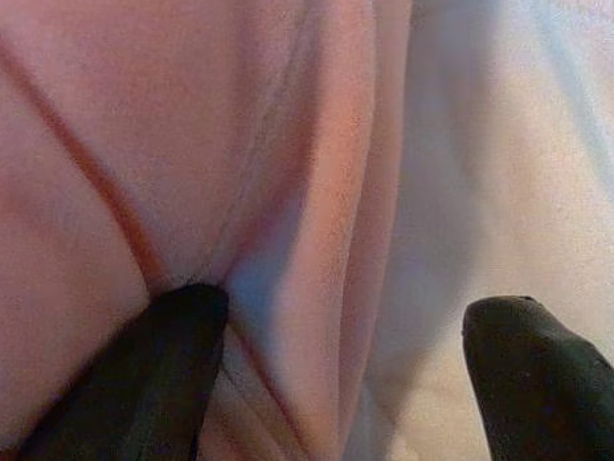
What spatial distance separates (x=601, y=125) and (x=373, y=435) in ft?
0.334

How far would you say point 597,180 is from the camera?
141 millimetres

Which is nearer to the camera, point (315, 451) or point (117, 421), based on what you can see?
point (117, 421)

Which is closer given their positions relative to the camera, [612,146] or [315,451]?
[315,451]

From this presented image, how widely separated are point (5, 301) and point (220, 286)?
41 millimetres

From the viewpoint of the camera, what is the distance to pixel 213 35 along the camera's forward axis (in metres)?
0.075

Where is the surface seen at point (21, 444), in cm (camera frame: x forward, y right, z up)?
(6.5, -3.5, -2.7)

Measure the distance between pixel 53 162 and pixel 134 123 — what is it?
1.1 centimetres

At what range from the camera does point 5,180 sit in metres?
0.063

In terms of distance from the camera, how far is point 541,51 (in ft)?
0.496

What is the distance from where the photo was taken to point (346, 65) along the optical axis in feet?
0.295

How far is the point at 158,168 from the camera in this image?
0.077 meters

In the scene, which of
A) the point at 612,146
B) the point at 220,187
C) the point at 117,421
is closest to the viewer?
the point at 117,421

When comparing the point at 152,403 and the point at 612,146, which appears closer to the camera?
the point at 152,403

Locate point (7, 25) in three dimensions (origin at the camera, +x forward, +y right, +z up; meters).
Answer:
(0.063, -0.034, 0.023)

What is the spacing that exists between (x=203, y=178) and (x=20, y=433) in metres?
0.043

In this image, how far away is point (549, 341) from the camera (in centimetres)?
7.7

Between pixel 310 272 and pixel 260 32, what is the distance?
40mm

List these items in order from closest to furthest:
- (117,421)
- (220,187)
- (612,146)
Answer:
(117,421) → (220,187) → (612,146)

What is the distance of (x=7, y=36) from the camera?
6.3 cm

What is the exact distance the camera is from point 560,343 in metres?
0.076

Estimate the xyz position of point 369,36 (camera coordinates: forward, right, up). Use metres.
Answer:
(0.091, 0.010, 0.032)
